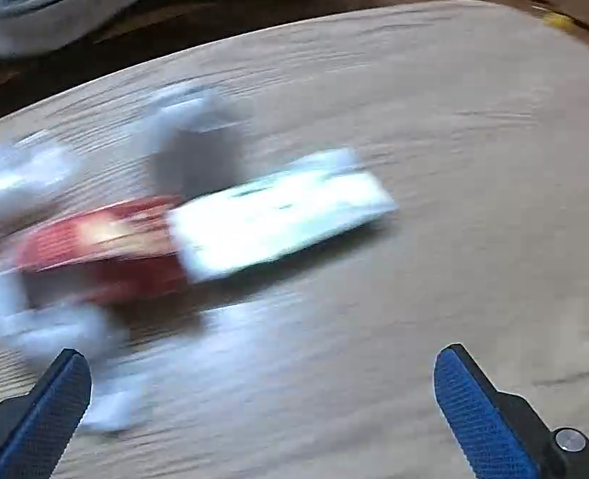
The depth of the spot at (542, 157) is 28.4 centimeters.
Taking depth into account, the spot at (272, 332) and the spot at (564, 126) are 29.2 centimeters apart.
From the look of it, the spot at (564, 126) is 30.9 centimeters from the camera.
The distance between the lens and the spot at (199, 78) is 35.5 centimeters.
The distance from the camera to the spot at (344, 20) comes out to 42.4 centimeters.
